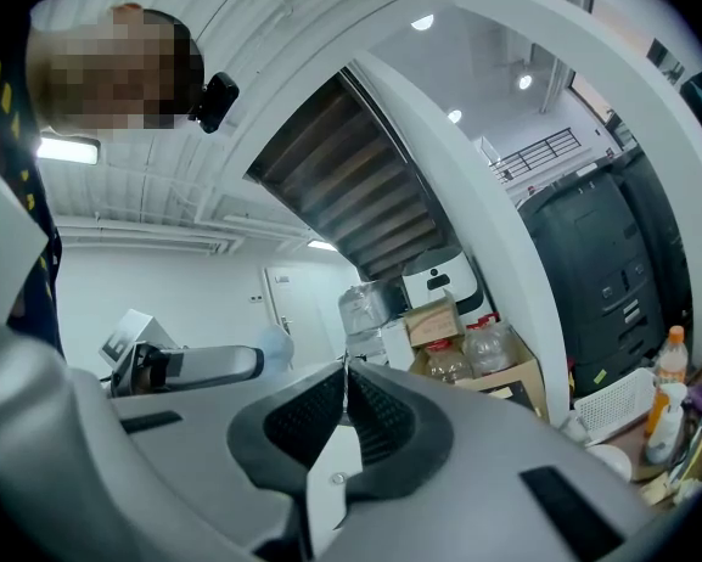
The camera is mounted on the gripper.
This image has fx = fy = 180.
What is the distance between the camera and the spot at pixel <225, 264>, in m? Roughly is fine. 2.37m
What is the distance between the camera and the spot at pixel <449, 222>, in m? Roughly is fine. 2.14m
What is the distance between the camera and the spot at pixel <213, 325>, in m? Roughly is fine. 1.98m
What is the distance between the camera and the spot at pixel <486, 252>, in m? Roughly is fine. 0.83m
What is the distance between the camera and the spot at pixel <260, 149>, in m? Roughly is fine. 1.26m
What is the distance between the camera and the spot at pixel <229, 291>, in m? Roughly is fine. 2.30m
